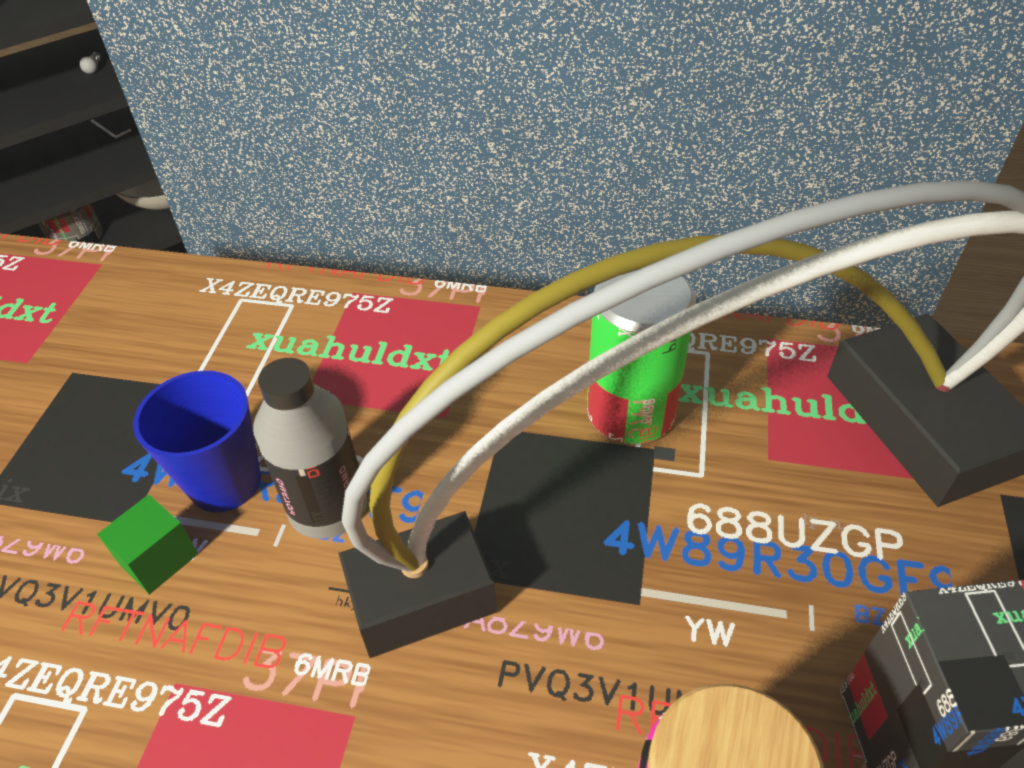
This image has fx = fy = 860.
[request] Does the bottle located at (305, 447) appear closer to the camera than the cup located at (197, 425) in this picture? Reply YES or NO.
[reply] YES
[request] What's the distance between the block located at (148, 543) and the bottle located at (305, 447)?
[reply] approx 4.9 inches
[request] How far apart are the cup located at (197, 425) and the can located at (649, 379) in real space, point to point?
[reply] roughly 12.4 inches
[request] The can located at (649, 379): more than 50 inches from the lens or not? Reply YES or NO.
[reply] NO
